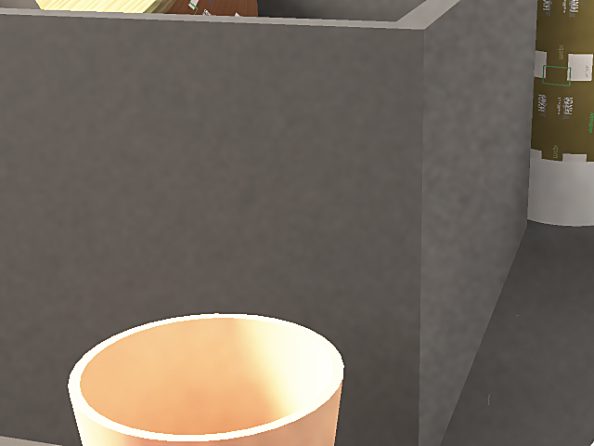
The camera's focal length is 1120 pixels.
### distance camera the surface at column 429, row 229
0.380 m.

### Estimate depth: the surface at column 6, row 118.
Around 0.404 m.

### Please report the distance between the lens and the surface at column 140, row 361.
It's roughly 0.338 m from the lens.

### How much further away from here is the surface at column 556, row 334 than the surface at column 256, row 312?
My estimate is 0.130 m.

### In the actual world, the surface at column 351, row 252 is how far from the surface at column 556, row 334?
Roughly 0.188 m in a straight line.

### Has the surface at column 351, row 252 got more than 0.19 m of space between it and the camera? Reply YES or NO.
YES

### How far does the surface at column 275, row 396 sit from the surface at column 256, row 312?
About 0.059 m apart.

